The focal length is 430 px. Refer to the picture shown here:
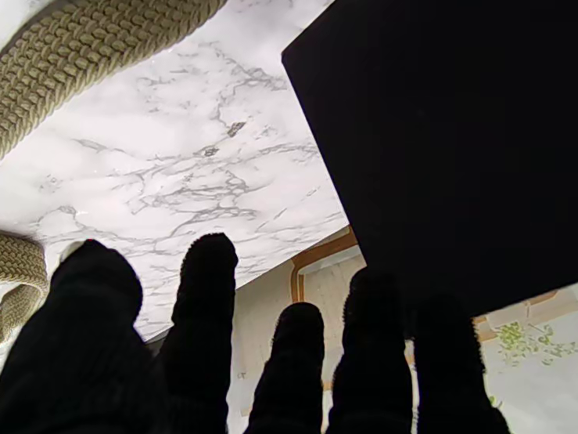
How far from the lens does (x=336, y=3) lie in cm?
19.3

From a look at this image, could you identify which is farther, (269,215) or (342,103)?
(269,215)

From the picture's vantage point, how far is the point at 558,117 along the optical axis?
0.14 m

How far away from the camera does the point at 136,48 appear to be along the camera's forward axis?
153 millimetres

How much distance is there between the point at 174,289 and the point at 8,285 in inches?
8.15

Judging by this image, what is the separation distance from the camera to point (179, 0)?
0.504 ft

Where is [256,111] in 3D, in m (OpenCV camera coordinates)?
(-0.019, -0.060, 0.250)

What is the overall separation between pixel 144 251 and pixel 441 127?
29.4 centimetres

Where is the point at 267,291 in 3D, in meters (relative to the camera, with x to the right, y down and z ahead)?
(-0.036, 0.123, 0.698)

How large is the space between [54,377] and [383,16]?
0.17 meters

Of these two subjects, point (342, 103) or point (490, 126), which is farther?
point (342, 103)

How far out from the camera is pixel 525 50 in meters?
0.15

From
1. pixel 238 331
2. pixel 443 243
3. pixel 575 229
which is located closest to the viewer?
pixel 575 229

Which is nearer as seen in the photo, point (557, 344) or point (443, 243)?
point (443, 243)

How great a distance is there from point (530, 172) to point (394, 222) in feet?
0.16

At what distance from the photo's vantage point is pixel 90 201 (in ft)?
0.90

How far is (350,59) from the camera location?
0.19 m

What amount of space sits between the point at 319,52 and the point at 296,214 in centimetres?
24.6

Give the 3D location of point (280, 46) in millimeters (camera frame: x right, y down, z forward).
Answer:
(-4, -80, 209)

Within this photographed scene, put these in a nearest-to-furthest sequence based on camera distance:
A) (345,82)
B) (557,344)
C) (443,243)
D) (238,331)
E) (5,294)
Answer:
(443,243)
(345,82)
(5,294)
(557,344)
(238,331)

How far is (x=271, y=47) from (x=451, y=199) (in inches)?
4.35

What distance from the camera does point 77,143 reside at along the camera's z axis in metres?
0.22

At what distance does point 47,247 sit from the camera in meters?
0.31
